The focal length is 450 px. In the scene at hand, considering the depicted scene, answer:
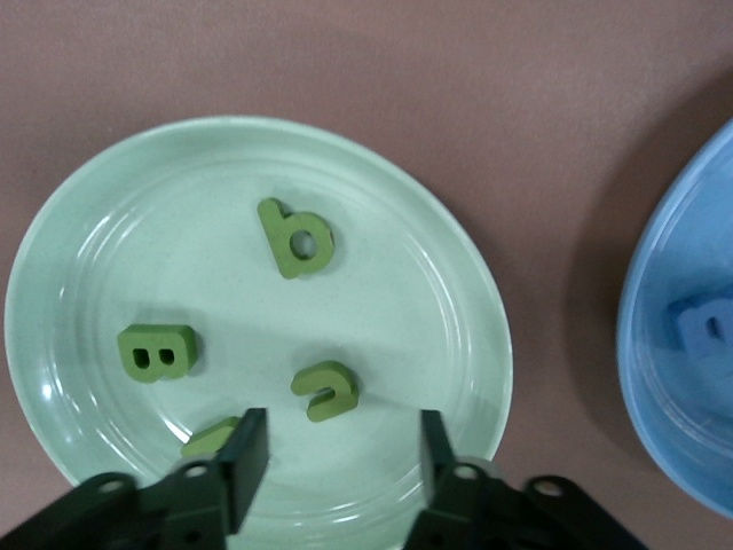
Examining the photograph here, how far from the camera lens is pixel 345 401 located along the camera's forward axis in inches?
7.46

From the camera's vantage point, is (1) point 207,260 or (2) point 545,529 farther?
(1) point 207,260

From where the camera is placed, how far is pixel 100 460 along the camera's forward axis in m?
0.20

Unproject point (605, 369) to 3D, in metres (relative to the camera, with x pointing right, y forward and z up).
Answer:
(0.102, 0.192, -0.039)

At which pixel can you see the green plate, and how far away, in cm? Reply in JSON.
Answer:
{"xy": [70, 228], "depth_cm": 16.4}

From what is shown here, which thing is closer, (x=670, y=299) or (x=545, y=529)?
(x=545, y=529)

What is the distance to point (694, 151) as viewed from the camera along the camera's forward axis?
16.5 cm

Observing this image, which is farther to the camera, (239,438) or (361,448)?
(361,448)

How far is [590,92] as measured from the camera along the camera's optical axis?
161 mm

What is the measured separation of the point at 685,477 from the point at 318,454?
15.5cm

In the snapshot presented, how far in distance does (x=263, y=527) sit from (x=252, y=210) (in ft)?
0.50

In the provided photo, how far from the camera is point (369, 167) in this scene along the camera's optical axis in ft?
0.49

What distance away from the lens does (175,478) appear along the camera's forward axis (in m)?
0.11

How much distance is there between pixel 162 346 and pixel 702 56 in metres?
0.23

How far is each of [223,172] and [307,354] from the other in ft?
0.27

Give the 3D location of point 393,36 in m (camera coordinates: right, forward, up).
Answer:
(0.008, 0.159, 0.088)

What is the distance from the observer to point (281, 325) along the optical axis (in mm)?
190

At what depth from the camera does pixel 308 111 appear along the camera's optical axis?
0.551ft
